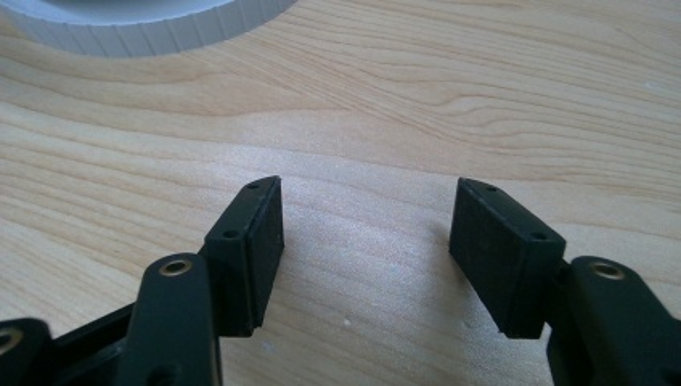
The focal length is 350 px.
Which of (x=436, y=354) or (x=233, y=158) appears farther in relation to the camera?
(x=233, y=158)

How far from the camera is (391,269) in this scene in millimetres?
105

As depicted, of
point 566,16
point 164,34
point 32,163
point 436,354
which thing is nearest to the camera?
point 436,354

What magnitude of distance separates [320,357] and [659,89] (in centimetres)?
17.0

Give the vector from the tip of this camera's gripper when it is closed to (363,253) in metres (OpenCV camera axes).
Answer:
(-0.001, 0.010, -0.005)

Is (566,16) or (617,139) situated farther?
(566,16)

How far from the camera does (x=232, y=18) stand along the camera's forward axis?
15.0 cm

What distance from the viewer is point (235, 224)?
71 millimetres

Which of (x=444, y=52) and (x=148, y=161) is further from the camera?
(x=444, y=52)

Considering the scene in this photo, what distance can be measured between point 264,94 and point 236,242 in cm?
8.9

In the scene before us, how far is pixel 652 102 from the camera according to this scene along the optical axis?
14.0 cm

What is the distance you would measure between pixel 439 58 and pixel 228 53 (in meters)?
0.091

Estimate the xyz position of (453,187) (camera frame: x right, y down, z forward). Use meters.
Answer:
(0.039, -0.002, 0.119)

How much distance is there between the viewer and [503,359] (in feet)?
0.306

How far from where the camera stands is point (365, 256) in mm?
107

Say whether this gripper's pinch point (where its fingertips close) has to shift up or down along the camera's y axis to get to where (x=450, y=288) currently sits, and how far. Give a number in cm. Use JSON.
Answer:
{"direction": "down", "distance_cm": 2.0}

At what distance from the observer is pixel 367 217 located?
0.372 ft

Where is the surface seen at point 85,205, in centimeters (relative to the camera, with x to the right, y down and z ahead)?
(-8.4, 0.4, 11.4)

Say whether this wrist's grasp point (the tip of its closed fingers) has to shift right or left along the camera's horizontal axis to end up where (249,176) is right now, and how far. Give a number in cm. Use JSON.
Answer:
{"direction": "left", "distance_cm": 4.0}

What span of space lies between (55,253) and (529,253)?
130 millimetres

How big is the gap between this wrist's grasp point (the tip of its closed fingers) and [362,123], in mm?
41

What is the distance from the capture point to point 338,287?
0.102 metres

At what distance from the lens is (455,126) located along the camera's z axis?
5.21 inches

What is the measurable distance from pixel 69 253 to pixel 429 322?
0.110 meters

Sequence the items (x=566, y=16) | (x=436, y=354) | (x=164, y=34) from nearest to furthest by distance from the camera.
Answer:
(x=436, y=354) < (x=164, y=34) < (x=566, y=16)

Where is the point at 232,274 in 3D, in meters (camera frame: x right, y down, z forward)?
(-0.021, 0.016, 0.068)

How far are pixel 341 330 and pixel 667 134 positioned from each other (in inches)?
5.63
